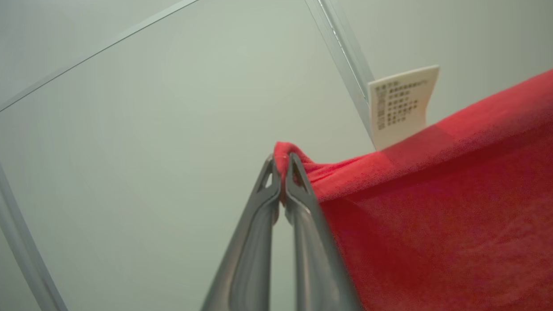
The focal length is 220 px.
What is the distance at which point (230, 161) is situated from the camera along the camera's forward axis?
500 mm

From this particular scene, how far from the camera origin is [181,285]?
1.744 feet

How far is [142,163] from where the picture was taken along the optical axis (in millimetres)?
499

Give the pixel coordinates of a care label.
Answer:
(401, 104)

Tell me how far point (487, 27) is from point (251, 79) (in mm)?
549

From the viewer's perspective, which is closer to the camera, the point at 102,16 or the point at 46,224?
the point at 102,16

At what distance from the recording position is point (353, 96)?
0.49 meters

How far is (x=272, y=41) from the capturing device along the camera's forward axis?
1.533ft

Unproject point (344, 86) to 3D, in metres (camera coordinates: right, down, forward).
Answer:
(0.156, -0.159, 0.491)

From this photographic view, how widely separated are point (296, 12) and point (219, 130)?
1.025 ft

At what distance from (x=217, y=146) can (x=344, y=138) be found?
0.29m

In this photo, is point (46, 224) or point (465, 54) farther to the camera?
point (46, 224)

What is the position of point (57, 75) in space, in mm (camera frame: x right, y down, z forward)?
(-523, -190, 482)

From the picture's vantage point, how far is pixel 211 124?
488mm

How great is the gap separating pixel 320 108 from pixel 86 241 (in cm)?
67.0

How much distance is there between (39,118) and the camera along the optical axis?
49.2cm

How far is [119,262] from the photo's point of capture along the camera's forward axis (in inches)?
20.87
